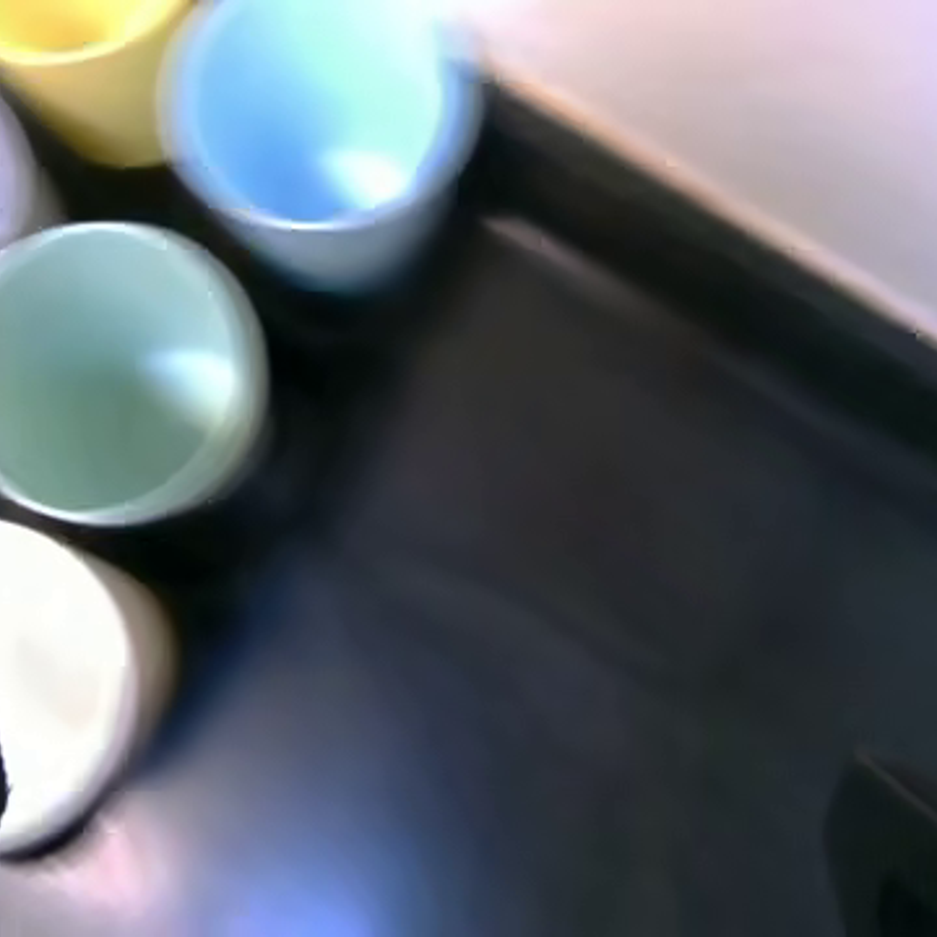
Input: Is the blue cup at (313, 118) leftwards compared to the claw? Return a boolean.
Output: True
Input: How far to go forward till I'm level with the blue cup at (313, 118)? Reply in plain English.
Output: Approx. 18.6 centimetres.
